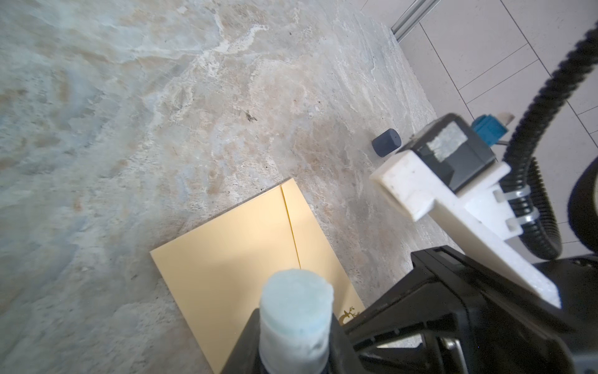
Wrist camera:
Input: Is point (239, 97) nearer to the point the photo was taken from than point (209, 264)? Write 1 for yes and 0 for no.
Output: 0
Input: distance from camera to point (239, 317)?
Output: around 119 millimetres
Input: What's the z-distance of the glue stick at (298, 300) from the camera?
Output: around 66 millimetres
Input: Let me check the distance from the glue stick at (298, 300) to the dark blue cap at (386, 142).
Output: around 248 millimetres
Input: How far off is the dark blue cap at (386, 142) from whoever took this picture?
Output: around 260 millimetres
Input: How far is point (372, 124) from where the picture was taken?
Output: around 295 millimetres
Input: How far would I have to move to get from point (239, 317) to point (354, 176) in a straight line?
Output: around 170 millimetres
